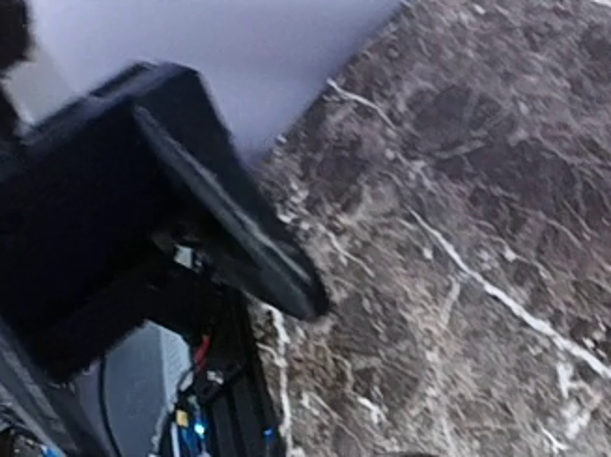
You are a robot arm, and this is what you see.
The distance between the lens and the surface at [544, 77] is 44.6cm.
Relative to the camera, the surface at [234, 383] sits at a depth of 54.3cm.
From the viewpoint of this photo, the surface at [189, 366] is 60.9cm away.
